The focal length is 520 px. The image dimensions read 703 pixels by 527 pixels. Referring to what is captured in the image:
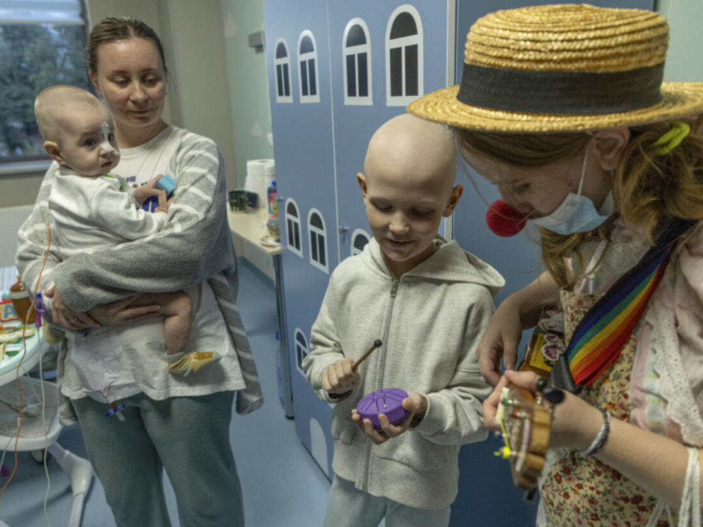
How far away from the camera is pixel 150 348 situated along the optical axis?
124 centimetres

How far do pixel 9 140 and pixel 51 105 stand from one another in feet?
12.8

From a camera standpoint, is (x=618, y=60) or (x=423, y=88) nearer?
(x=618, y=60)

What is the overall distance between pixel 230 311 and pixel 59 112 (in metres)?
0.61

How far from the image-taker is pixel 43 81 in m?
4.38

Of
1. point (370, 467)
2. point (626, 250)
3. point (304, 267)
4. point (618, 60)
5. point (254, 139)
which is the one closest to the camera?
point (618, 60)

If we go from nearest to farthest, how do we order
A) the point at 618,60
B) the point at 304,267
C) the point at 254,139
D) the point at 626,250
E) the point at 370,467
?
1. the point at 618,60
2. the point at 626,250
3. the point at 370,467
4. the point at 304,267
5. the point at 254,139

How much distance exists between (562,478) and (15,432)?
1960mm

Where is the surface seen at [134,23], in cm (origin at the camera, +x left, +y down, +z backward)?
(53, -58, -125)

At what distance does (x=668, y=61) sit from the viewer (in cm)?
127

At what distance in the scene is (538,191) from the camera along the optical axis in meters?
0.68

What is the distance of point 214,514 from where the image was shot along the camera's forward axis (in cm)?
140

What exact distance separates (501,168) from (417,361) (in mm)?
472

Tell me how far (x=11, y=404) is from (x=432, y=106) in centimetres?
211

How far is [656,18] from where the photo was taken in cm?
61

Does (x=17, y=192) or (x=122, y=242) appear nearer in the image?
(x=122, y=242)

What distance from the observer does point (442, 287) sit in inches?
40.3

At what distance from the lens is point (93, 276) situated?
113 centimetres

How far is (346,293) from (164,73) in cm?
76

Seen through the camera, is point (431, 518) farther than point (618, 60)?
Yes

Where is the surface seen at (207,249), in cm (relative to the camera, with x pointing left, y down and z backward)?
(34, -3, -122)

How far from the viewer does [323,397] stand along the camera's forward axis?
1058 mm

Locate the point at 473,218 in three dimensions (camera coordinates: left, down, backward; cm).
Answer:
(-29, -11, -127)
